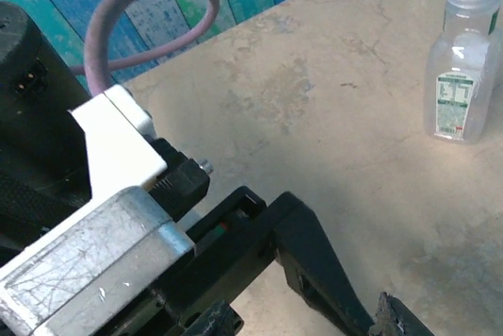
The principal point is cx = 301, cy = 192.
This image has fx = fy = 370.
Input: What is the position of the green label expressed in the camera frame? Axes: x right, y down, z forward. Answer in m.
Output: (0.140, -0.082, 0.339)
